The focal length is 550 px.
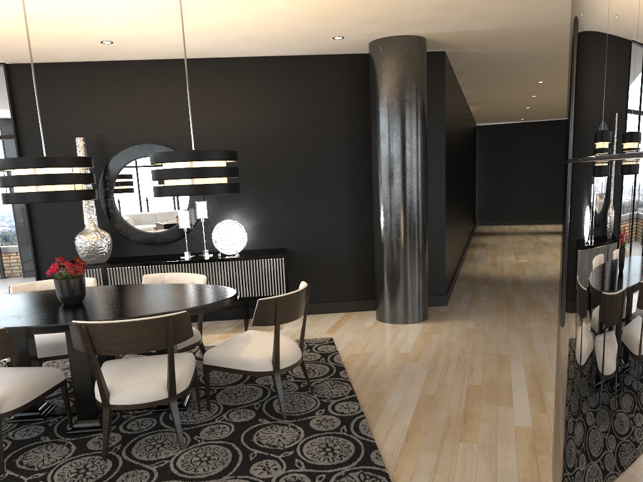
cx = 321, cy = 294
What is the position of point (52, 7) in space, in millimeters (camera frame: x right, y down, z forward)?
(-1874, -1999, 3860)

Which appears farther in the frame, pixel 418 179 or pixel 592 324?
pixel 418 179

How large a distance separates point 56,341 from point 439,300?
401cm

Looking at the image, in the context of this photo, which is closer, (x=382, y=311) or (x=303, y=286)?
(x=303, y=286)

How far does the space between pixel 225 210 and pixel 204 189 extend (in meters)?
2.68

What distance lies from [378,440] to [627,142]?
2.69m

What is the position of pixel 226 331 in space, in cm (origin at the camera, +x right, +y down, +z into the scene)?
(-96, 38, 566)

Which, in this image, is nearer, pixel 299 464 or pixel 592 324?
pixel 592 324

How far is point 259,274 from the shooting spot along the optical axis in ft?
18.0

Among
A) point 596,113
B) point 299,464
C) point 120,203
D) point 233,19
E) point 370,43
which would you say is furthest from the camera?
point 120,203

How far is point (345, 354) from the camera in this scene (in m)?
4.76

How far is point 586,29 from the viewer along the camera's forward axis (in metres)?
0.78

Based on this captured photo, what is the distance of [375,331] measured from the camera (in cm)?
541

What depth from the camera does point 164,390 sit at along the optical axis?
3.09 m

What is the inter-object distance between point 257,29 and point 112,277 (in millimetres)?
2634

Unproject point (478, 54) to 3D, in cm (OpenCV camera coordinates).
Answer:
(172, -262, 607)

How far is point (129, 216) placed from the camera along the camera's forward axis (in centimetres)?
582

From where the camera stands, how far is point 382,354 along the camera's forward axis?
4706 mm

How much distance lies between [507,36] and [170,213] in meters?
3.78

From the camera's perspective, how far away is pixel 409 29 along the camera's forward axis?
4.88 m

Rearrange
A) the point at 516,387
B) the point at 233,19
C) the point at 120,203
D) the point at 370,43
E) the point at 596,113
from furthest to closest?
1. the point at 120,203
2. the point at 370,43
3. the point at 233,19
4. the point at 516,387
5. the point at 596,113

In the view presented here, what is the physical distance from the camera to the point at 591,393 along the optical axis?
0.80m

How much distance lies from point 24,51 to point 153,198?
171cm
